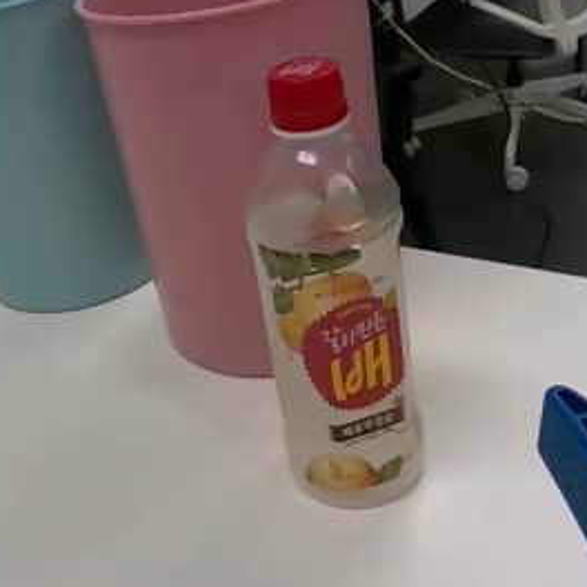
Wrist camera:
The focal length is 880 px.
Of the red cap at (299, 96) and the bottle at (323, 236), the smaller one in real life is the red cap.
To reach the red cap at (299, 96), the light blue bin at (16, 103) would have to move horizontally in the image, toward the right.
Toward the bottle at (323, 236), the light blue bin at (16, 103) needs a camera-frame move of 167 millimeters to the right, 70 millimeters down and 196 millimeters back.
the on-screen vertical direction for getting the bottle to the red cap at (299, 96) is up
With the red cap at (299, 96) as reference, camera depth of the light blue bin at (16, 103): farther.
